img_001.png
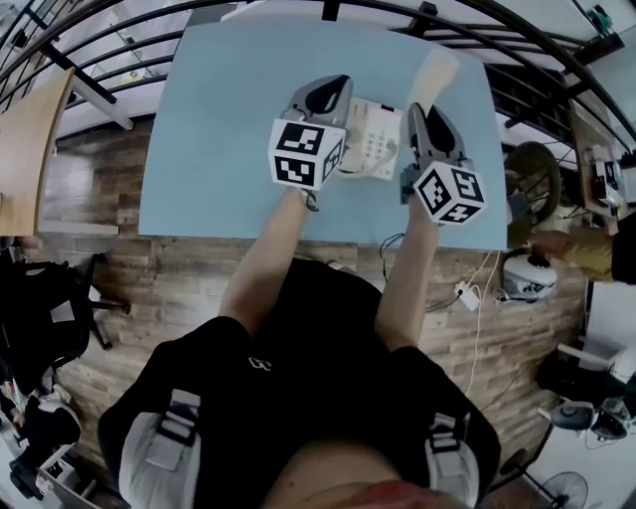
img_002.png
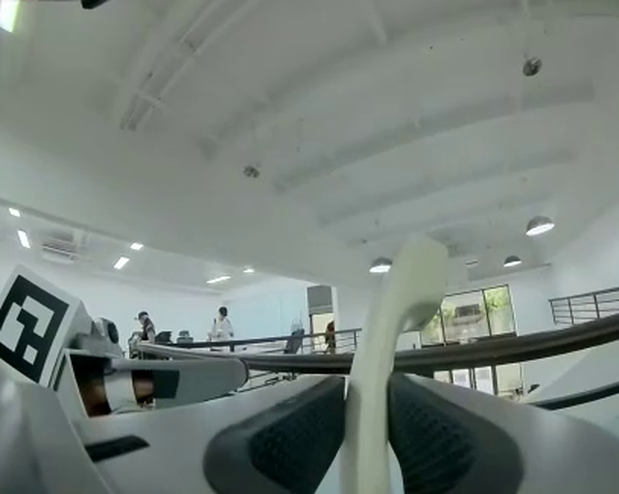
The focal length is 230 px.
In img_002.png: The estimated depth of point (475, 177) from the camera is 11.7 ft.
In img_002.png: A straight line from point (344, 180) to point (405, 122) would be 5.2 ft long.
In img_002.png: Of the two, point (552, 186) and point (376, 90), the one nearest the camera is point (376, 90).
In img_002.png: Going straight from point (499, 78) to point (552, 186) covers 10.6 ft.
